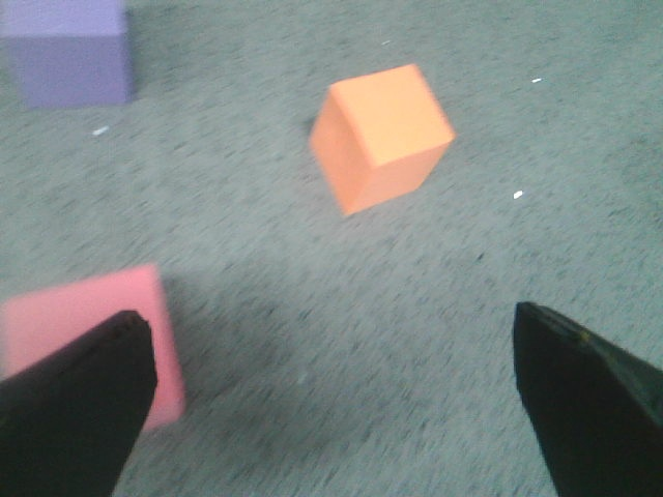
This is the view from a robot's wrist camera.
**Should a person facing the camera turn right to look at the red-pink cube at pixel (42, 320)?**
yes

**Copying the photo's arrangement of the purple cube at pixel (67, 46) and the orange cube at pixel (383, 132) onto a shelf, which side would the orange cube at pixel (383, 132) occupy, right or left?**
right

**To line the red-pink cube at pixel (42, 320) up horizontally with the orange cube at pixel (383, 132) in the image, which way should it slide, left or right?**
right

**If a waterline drawn on the image rose steadily from its bottom edge, which of the orange cube at pixel (383, 132) or the red-pink cube at pixel (42, 320) would it reach first?**
the red-pink cube

**With scissors working up from the picture's bottom, which of the purple cube at pixel (67, 46) or the red-pink cube at pixel (42, 320) do they reach first?**
the red-pink cube

